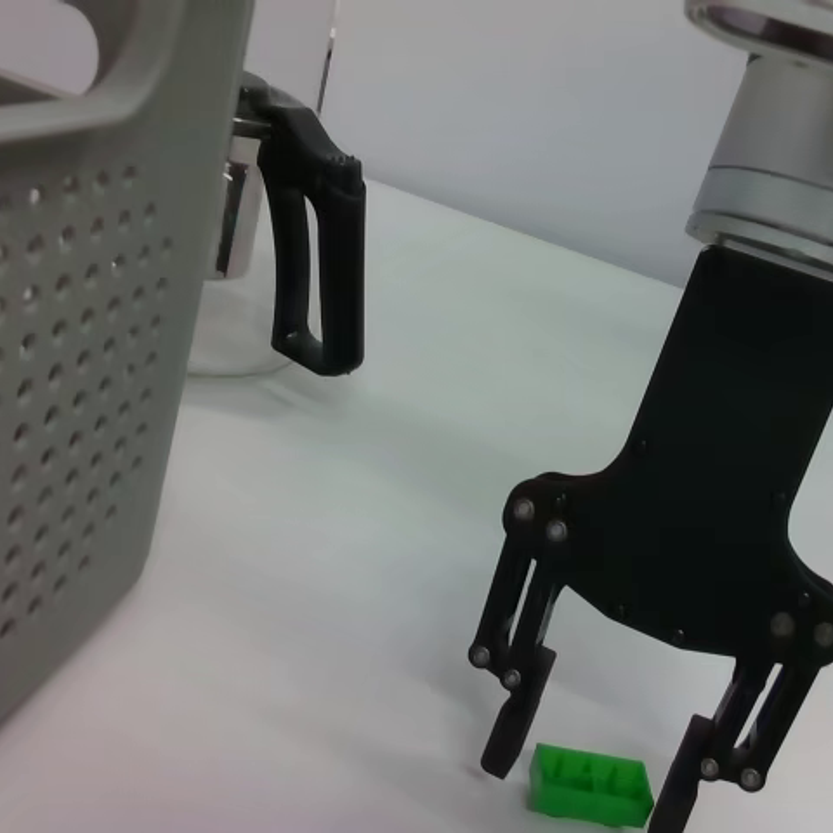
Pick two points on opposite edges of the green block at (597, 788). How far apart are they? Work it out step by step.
Actual size ≈ 3.3 cm
Endpoints: (530, 777), (651, 798)
Size in the image = √((651 - 530)² + (798 - 777)²) = 123 px
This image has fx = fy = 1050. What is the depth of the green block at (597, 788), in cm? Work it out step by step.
Depth = focal length × actual size / size in the image = 1050 × 3.3 / 123 = 28.2 cm
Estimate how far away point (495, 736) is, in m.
0.29
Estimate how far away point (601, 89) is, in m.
0.80
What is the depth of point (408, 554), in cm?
38.7
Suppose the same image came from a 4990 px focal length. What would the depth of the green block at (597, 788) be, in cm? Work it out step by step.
Depth = focal length × actual size / size in the image = 4990 × 3.3 / 123 = 133.9 cm
